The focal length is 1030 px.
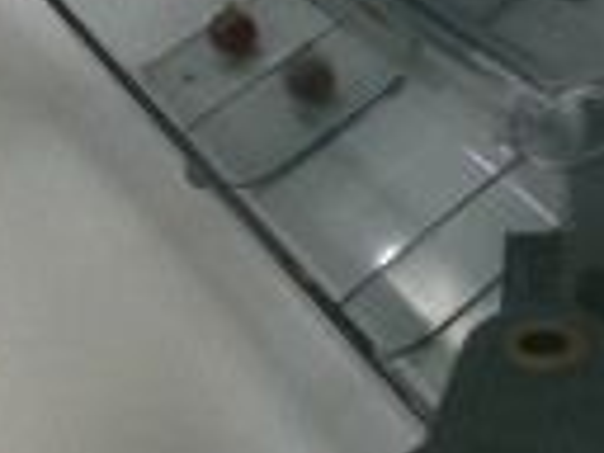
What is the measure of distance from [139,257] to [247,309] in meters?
0.032

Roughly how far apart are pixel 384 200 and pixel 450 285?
0.028 m

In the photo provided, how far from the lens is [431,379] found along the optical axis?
0.187 m

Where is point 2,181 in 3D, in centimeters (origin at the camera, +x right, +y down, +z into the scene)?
(-6.8, -1.2, 26.6)

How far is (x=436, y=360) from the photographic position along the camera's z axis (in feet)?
0.619

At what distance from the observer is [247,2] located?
0.272 meters

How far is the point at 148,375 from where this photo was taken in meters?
0.214

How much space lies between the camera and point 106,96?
272mm

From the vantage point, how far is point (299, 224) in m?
0.221

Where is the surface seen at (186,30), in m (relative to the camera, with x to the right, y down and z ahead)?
(-0.028, -0.050, 0.273)

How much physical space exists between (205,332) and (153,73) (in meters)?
0.083

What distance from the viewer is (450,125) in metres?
0.221

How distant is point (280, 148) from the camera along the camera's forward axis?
236 millimetres

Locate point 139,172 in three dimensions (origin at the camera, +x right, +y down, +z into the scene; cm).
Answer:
(-3.5, -1.3, 25.1)

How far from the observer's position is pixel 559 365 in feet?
0.216
